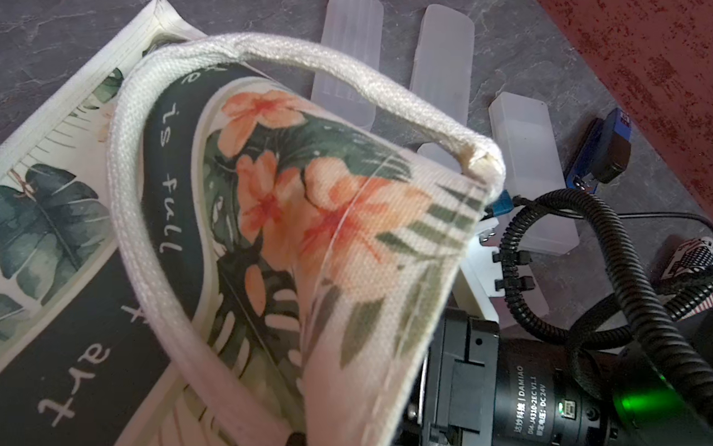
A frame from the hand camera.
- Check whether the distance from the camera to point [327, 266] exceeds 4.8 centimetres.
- Yes.
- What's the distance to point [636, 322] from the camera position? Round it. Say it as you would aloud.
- Fourteen centimetres.
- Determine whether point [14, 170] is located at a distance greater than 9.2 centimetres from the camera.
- Yes.
